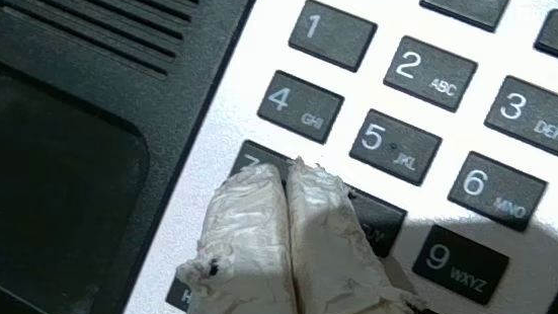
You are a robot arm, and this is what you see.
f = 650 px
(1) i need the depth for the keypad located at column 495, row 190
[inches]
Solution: about 4.8in
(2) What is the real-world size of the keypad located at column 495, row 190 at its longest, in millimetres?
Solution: about 15mm
